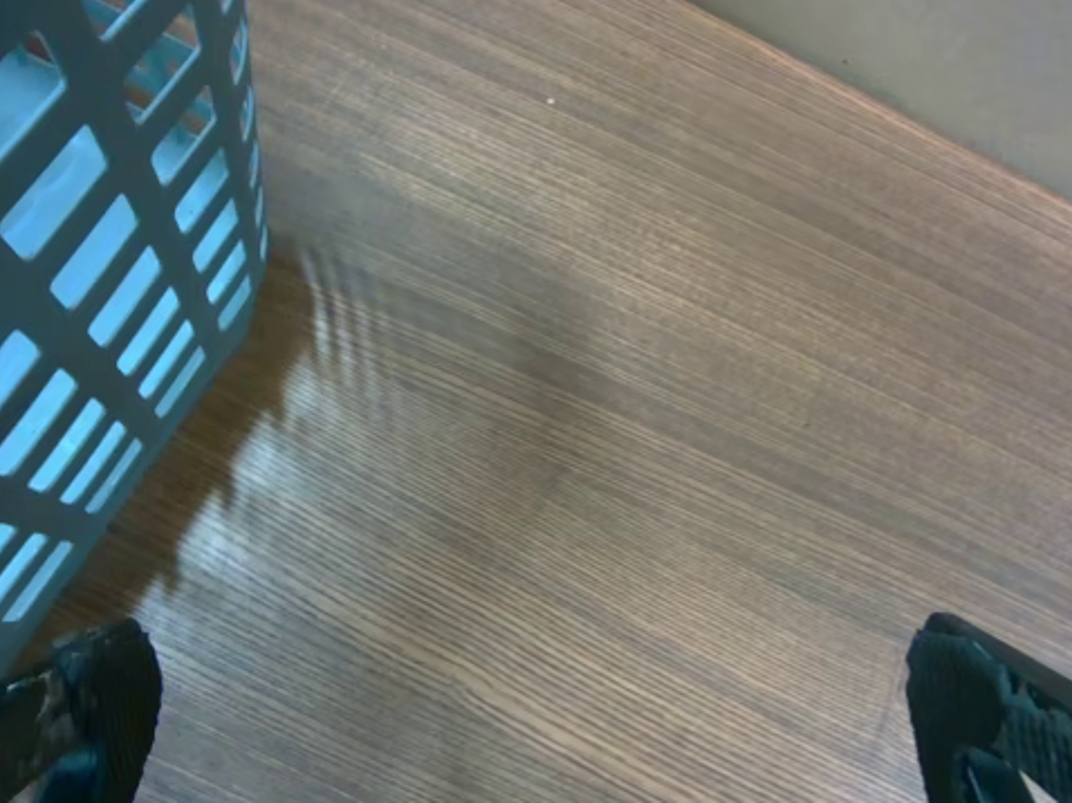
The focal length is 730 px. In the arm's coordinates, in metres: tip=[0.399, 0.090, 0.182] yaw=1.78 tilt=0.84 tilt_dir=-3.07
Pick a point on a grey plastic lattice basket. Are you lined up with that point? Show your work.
Grey plastic lattice basket: pixel (45, 232)
Spot straight below the gripper: (457, 673)
Gap right in the picture ≈ -0.094 m
Gap up in the picture ≈ 0.079 m
Picture right, in the arm's axes = (cos(yaw), sin(yaw)) = (cos(1.78), sin(1.78)) = (-0.208, 0.978)
Picture up, in the arm's axes = (-sin(yaw), cos(yaw)) = (-0.978, -0.208)
Move = gap right × picture right + gap up × picture up = -0.094 × (-0.208, 0.978) + 0.079 × (-0.978, -0.208) = (-0.058, -0.108) m
Target = tip + move = (0.399, 0.090) + (-0.058, -0.108) = (0.341, -0.018) m
Distance to move = √((-0.058)² + (-0.108)²) = 0.123 m
Lined up (within 0.02 m)? 0.123 ≥ 0.02, so no
